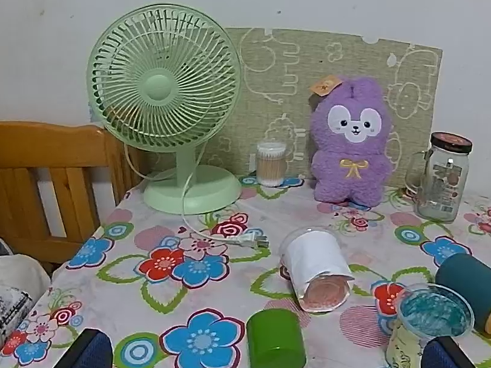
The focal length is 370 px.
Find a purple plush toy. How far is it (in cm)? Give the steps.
Pixel: (349, 121)
Opposite edges: (316, 143), (387, 141)
Span in the image = sqrt((387 - 316)^2 + (143 - 141)^2) = 71 px
Actual span: about 12.3 cm
Distance from the camera = focal length * actual span / span in the image = 370 * 12.3 / 71 = 64.1 cm
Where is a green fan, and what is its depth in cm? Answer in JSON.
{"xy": [164, 70], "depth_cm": 44.2}
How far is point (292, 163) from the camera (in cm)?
72.3
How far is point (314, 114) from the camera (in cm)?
62.3
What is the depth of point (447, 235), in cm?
55.7
